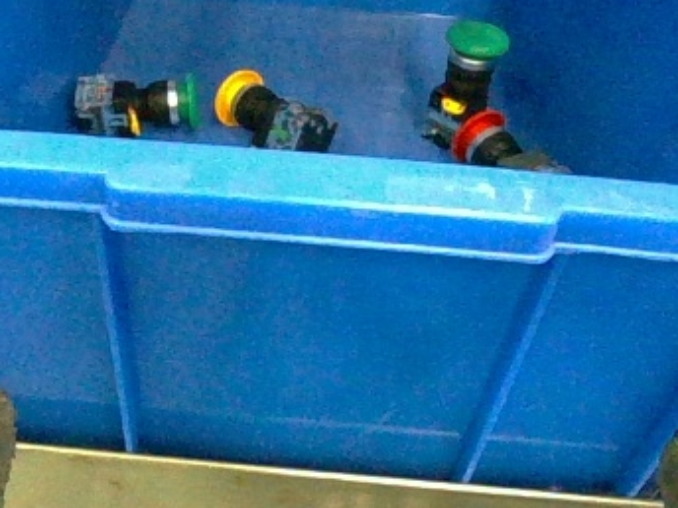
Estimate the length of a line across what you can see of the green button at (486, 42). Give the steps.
Real span: about 4.0 cm
Endpoints: (447, 35), (509, 46)
Apparent span = sqrt((509 - 447)^2 + (46 - 35)^2) = 63 px
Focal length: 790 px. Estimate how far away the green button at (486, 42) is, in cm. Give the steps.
Depth = focal length * real span / apparent span = 790 * 4.0 / 63 = 50.2 cm
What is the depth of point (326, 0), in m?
0.657
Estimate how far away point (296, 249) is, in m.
0.227
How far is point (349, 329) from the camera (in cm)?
25.2
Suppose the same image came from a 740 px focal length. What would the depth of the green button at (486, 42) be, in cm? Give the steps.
Depth = focal length * real span / apparent span = 740 * 4.0 / 63 = 47.0 cm
